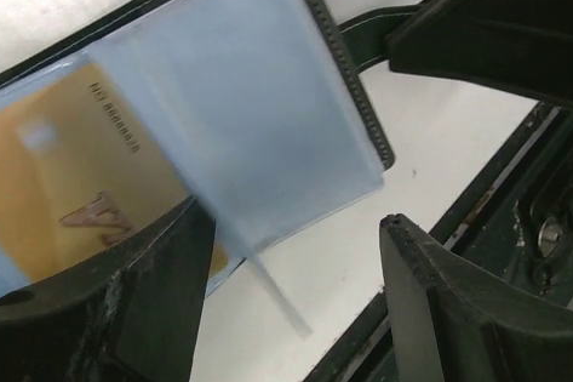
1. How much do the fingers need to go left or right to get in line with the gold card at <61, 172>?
Left by 70 millimeters
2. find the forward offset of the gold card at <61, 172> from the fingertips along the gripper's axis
7 millimeters
